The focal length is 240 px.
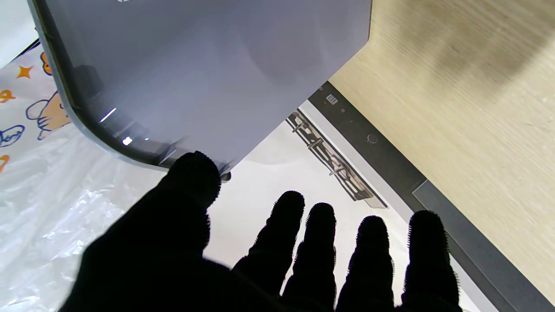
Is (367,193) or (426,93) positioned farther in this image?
(367,193)

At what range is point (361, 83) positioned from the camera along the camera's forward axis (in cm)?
40.6

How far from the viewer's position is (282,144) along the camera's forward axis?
57.7cm

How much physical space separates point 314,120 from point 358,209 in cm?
23.6

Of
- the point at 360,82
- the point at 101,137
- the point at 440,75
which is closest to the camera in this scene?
the point at 101,137

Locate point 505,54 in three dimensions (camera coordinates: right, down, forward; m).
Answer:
(0.156, -0.072, 0.163)

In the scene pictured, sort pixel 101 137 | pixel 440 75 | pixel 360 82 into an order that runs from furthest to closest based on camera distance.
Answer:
pixel 360 82 → pixel 440 75 → pixel 101 137

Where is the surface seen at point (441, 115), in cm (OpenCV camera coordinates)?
(18.5, -4.9, 27.5)

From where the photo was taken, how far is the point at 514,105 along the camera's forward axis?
0.601 feet

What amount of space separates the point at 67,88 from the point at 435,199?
1.914 feet

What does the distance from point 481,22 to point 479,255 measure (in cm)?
45.5

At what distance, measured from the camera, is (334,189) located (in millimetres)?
534

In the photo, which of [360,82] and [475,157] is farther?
[360,82]

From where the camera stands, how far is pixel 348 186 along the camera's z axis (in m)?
0.532

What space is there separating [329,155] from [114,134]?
0.456 metres

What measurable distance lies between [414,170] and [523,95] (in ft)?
1.223

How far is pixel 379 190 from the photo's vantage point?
522 millimetres

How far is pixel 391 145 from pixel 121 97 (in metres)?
0.526

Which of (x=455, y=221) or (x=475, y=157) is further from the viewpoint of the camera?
(x=455, y=221)

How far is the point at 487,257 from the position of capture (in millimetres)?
426

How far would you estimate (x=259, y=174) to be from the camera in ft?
1.817

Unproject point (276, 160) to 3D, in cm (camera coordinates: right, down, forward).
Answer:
(-1.2, 0.7, 56.3)

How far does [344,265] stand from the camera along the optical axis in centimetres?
48.8
